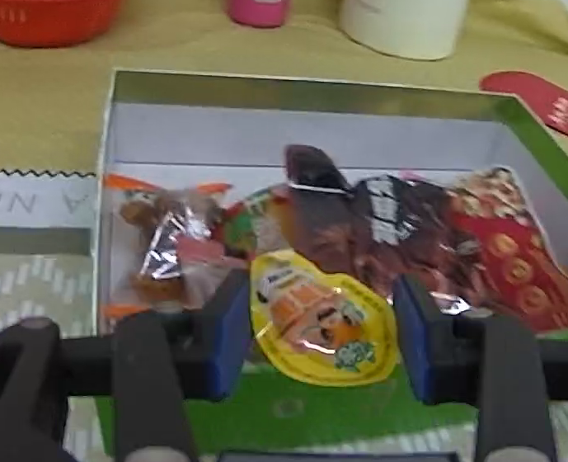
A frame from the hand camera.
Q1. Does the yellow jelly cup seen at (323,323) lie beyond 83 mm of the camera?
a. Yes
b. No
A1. a

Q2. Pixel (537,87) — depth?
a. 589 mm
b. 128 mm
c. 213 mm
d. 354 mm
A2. a

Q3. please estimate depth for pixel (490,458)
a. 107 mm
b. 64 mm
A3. b

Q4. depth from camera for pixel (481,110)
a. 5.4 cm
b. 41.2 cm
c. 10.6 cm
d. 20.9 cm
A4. b

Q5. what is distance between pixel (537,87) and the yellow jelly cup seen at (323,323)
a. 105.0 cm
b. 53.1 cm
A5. b

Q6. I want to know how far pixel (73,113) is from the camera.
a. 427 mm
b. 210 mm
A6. a

